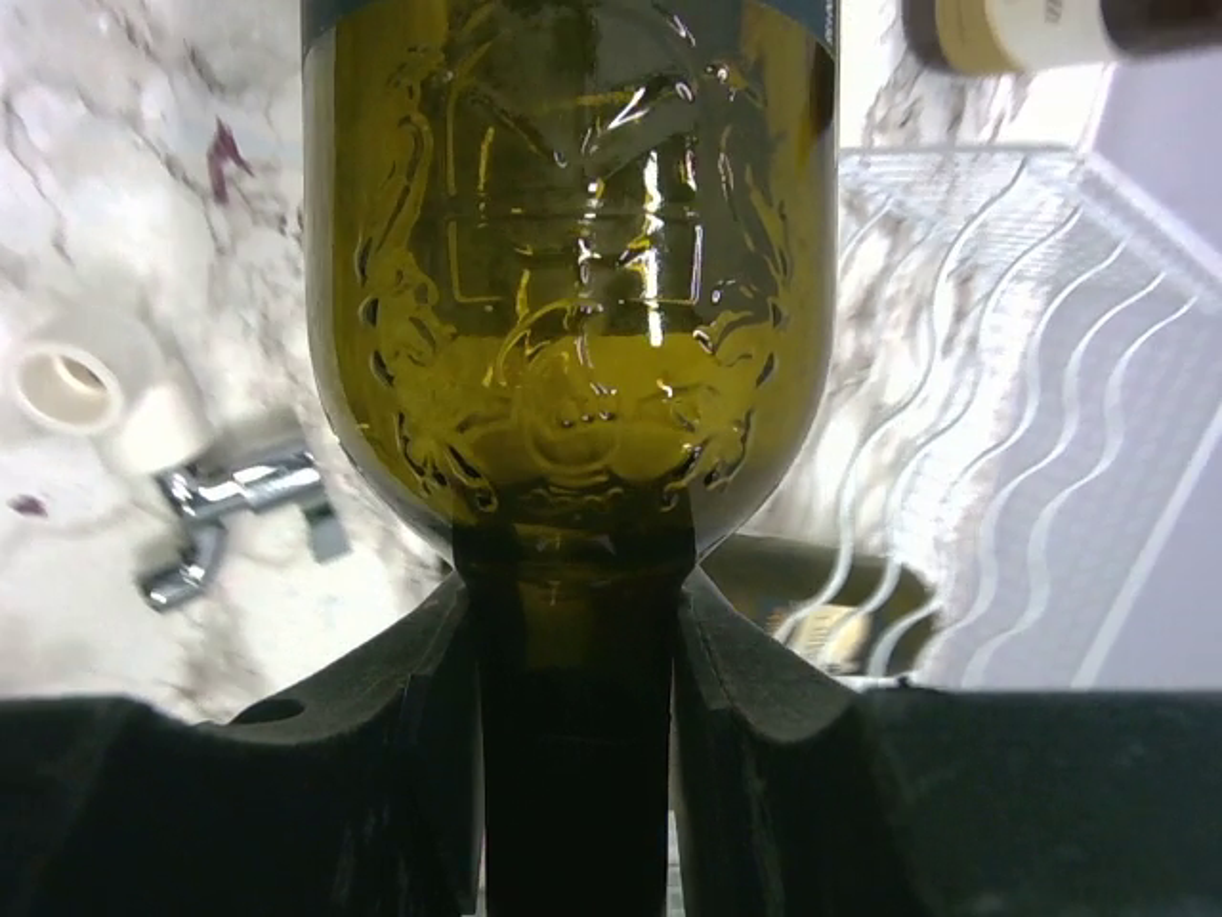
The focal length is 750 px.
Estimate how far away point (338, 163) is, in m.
0.092
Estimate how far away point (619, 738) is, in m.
0.105
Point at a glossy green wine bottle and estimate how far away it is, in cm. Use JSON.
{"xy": [569, 199], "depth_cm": 8.5}
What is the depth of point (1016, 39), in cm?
33.9
